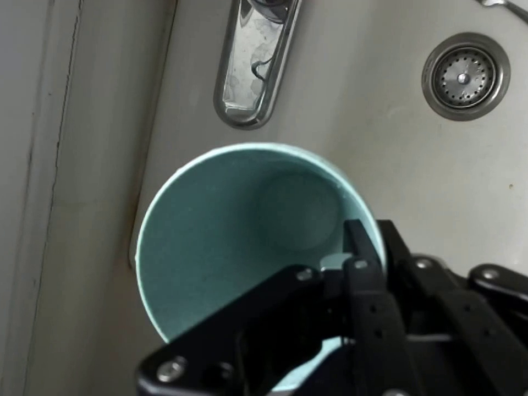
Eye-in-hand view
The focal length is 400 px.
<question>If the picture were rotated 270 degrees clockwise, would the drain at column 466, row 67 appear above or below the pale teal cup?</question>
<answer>Above.</answer>
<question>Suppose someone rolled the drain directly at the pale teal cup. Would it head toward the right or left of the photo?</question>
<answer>Left.</answer>
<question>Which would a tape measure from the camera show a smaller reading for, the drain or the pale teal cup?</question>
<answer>The pale teal cup.</answer>
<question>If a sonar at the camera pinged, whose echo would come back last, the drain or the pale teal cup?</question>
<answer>The drain.</answer>
